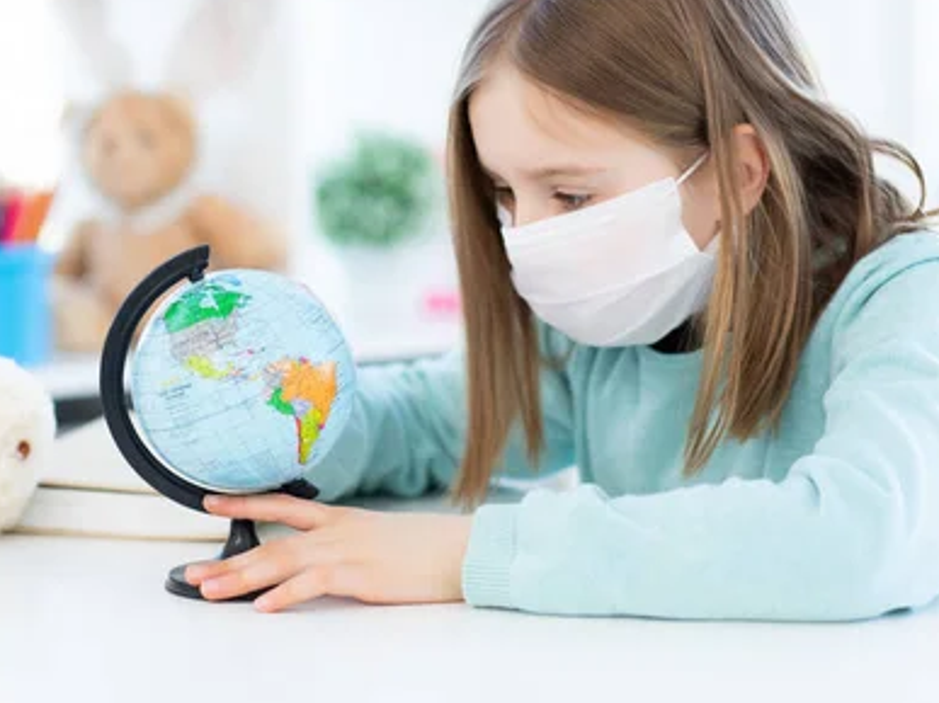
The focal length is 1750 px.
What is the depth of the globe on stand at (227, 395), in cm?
98.8
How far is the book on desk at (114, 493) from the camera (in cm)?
119.1
